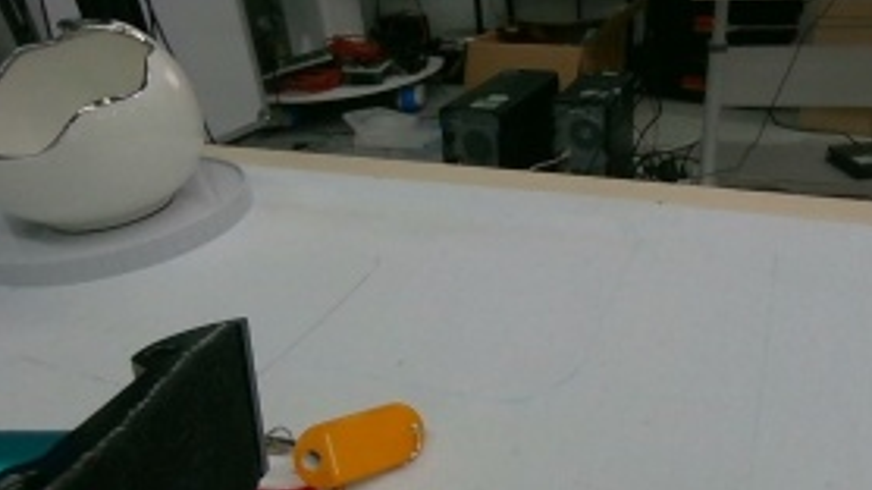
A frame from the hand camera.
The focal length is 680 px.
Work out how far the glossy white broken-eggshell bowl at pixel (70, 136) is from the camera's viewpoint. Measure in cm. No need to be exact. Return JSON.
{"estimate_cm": 35}

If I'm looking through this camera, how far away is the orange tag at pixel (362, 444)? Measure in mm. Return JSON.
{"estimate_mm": 232}

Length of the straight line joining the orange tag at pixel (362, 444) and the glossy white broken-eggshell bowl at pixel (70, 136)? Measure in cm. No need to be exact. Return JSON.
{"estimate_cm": 25}

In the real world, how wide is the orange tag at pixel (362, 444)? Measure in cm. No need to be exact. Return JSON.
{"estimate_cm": 2}

